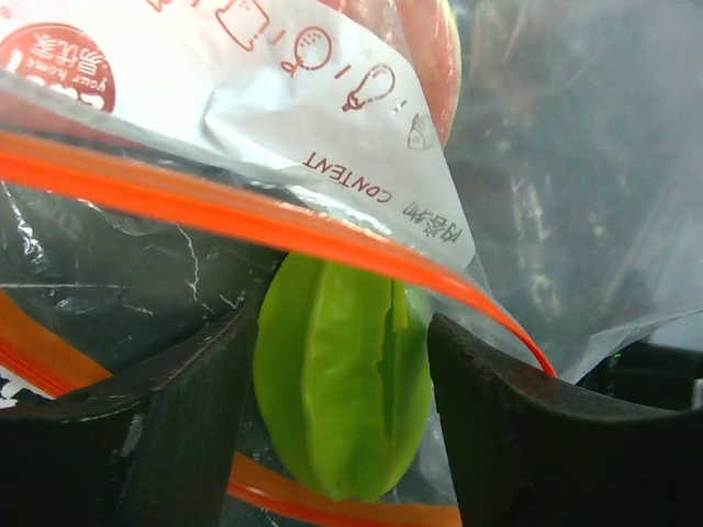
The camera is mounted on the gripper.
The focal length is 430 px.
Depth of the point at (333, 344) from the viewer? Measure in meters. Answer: The camera is 0.13 m from the point at (333, 344).
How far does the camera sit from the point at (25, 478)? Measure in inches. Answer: The depth is 2 in.
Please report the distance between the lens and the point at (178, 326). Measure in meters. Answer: Around 0.14 m.
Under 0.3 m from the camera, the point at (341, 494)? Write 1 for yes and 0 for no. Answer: 1
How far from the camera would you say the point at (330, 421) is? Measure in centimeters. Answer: Close to 13 cm.
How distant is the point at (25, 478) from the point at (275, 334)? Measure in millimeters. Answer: They're about 88 mm apart.
